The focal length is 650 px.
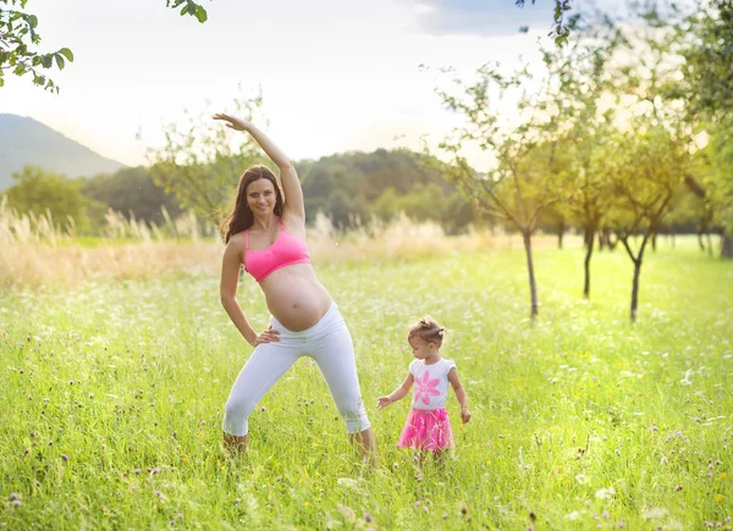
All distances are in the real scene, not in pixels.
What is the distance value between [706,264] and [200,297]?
3308 centimetres

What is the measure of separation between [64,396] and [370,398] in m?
2.80

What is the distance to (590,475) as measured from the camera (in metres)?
4.71

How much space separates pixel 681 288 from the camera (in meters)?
22.3

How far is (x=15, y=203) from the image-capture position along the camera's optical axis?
56.6m

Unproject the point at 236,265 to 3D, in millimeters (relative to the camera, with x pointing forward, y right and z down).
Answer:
(4766, -948, 0)

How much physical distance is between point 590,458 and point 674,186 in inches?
380

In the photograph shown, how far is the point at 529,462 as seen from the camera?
4.91 meters

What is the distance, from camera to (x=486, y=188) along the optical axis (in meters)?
12.1

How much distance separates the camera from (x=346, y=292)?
15.1 meters

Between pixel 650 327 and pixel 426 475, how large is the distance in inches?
360

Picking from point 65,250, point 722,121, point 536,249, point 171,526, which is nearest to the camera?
point 171,526

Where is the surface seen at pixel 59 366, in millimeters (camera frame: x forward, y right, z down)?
(6613, -3107, 1026)

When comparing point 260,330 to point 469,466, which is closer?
point 469,466

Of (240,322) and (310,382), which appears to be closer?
(240,322)

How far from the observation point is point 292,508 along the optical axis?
4.10 meters

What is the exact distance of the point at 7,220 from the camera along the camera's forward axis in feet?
47.6

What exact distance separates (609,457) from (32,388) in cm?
504

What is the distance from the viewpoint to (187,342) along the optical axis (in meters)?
8.42

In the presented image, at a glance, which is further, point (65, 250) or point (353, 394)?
point (65, 250)

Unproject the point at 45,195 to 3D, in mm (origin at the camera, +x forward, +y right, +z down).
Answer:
(57406, -28154, -6113)

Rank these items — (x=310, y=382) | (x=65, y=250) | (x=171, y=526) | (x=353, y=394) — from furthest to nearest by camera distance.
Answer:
(x=65, y=250)
(x=310, y=382)
(x=353, y=394)
(x=171, y=526)

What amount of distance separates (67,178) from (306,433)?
2694 inches
